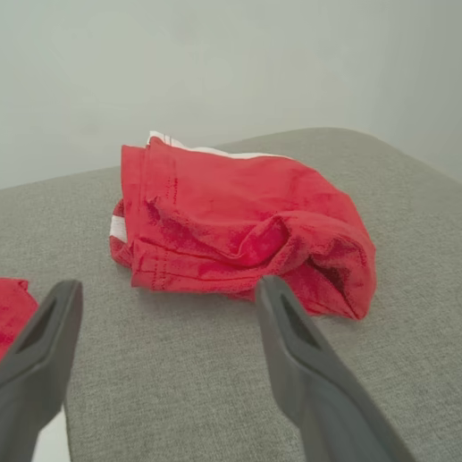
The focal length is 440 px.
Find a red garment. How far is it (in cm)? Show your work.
Location: (234, 240)
Edges: (117, 206), (372, 243)
Size in pixels = √((372 − 117)² + (243 − 206)²) = 258 px
Physical size ≈ 14.7 cm
Distance from the camera = focal length × physical size ÷ size in pixels = 440 × 14.7 ÷ 258 = 25.1 cm
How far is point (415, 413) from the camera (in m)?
0.202
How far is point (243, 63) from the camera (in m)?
0.615
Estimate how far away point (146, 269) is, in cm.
23.3
